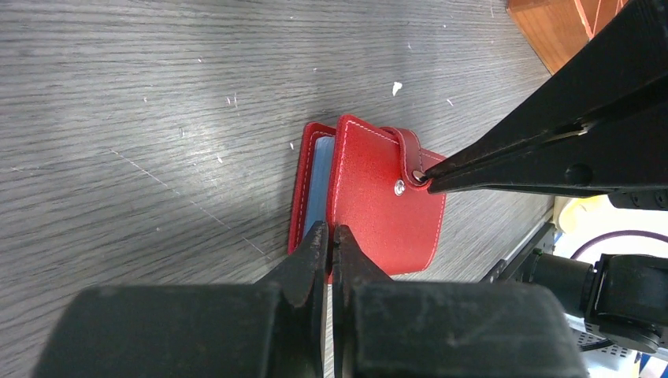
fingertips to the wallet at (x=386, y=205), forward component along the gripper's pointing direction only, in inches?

0.8

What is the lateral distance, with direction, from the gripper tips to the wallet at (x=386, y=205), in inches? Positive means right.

+1.1

